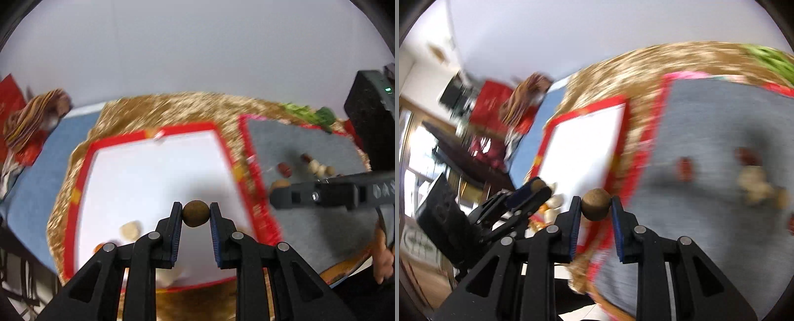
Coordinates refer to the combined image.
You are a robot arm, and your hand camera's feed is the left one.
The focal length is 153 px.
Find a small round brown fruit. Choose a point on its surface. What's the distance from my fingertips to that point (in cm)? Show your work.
Where the fingertips would meet: pixel (195, 207), depth: about 13.1 cm
Small round brown fruit: pixel (195, 214), depth: about 10.9 cm
Forward = object depth - fingertip depth = 10.9 - 13.1 = -2.2 cm
Right of the fingertips: about 0.0 cm
Down from the fingertips: about -0.1 cm
Distance = sqrt(forward^2 + right^2 + down^2) = sqrt((-2.2)^2 + 0.0^2 + (-0.1)^2) = 2.2 cm
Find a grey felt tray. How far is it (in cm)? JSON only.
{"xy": [308, 148], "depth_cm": 27.9}
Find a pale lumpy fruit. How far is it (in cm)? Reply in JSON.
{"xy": [130, 230], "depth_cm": 16.5}
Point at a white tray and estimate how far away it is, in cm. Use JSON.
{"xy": [152, 177], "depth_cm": 23.4}
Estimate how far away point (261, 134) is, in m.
0.290
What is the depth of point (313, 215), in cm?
18.3
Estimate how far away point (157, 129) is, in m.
0.273
